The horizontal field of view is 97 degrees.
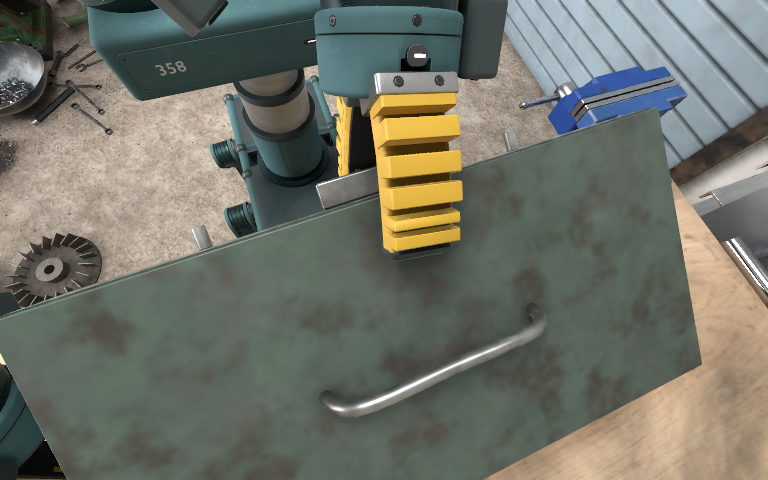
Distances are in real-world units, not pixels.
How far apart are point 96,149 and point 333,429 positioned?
184.4cm

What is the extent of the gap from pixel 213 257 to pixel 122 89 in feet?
6.469

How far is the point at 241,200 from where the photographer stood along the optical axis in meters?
1.434

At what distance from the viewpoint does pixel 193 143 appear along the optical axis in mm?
1520

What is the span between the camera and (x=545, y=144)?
212 mm

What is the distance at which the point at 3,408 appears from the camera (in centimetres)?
20.8

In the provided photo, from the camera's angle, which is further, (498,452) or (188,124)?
(188,124)

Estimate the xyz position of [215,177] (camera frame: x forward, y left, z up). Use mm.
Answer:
(1465, 730, 271)

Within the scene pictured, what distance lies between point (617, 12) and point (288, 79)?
1367 millimetres

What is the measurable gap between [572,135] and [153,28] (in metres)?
0.483

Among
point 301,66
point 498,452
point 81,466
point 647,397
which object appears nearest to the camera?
point 81,466

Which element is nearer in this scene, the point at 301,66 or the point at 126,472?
the point at 126,472

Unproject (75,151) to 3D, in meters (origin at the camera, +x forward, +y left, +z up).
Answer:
(1.468, 1.339, 0.384)

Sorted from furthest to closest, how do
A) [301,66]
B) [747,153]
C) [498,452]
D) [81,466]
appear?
1. [747,153]
2. [301,66]
3. [498,452]
4. [81,466]

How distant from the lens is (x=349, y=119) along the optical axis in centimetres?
20.1

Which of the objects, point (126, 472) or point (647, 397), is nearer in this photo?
point (126, 472)

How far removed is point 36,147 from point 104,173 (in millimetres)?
336

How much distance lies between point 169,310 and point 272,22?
424 mm

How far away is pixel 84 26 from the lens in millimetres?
1730

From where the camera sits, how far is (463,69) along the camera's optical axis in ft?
0.556

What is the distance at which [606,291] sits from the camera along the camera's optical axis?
9.17 inches

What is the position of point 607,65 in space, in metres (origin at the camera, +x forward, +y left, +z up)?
(1.395, -0.922, 0.720)

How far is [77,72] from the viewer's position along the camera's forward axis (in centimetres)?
162.2
